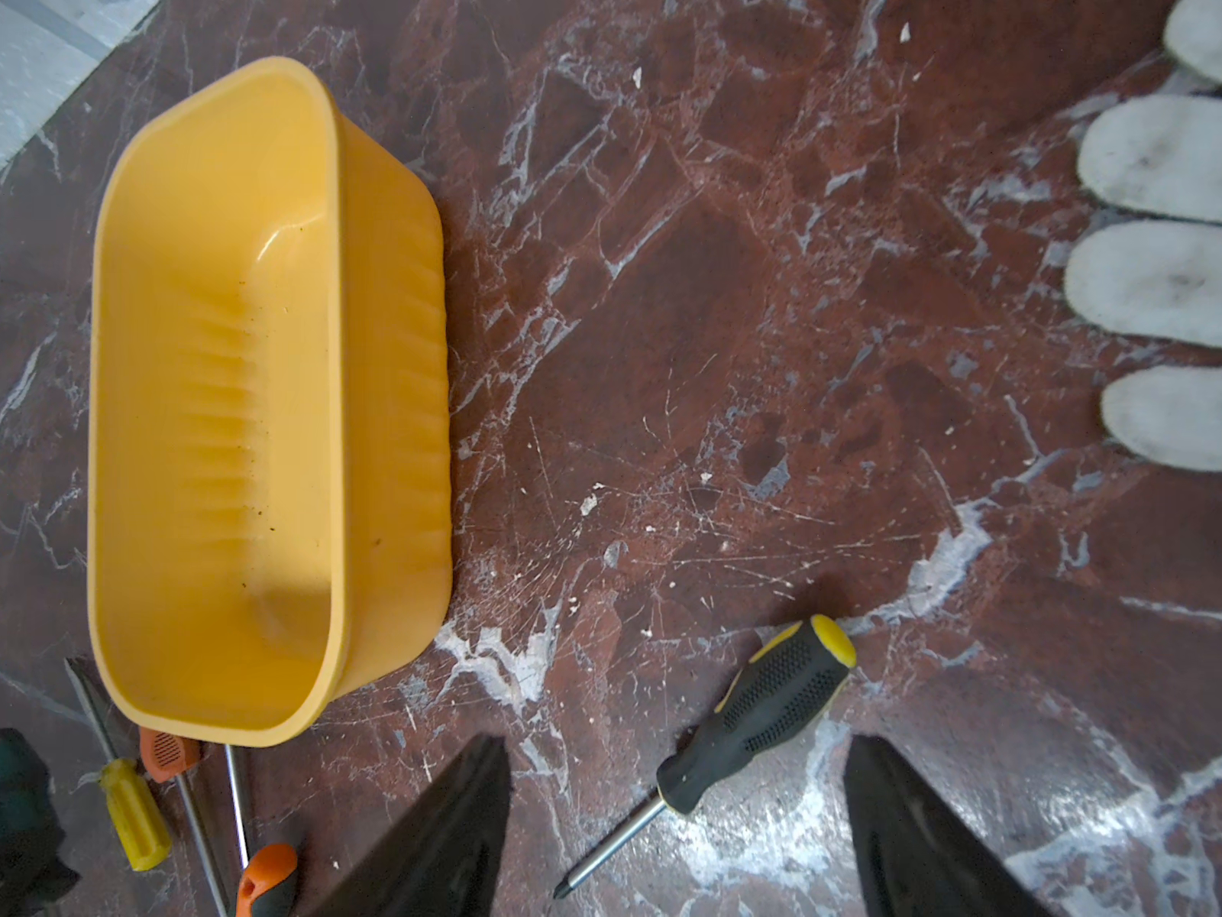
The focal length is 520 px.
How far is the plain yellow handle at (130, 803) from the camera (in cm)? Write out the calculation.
True size ≈ 6.8 cm
Edge pixels: (112, 761), (156, 865)
Size in pixels = sqrt((156 - 112)^2 + (865 - 761)^2) = 113 px
Depth = focal length * true size / size in pixels = 520 * 6.8 / 113 = 31.3 cm
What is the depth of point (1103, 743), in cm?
15.1
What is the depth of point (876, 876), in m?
0.08
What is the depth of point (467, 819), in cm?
7.8
